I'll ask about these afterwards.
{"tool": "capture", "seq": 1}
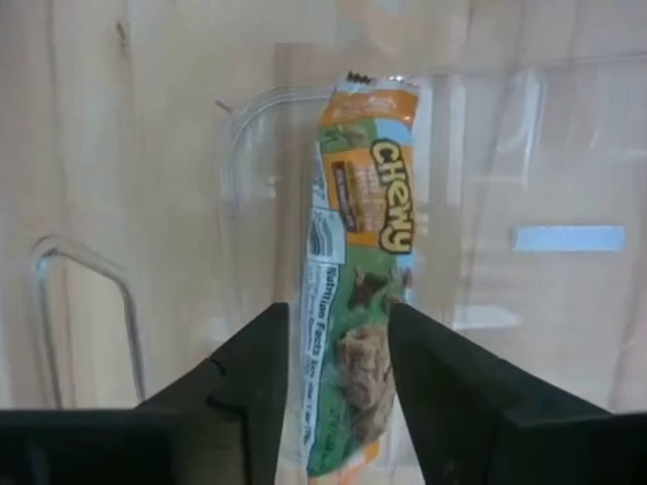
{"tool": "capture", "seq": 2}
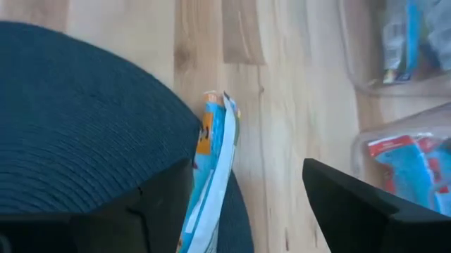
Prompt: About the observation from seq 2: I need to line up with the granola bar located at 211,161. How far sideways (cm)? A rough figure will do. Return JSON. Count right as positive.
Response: {"right_cm": -2}

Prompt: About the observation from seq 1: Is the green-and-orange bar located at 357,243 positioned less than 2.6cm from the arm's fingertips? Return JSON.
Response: {"value": false}

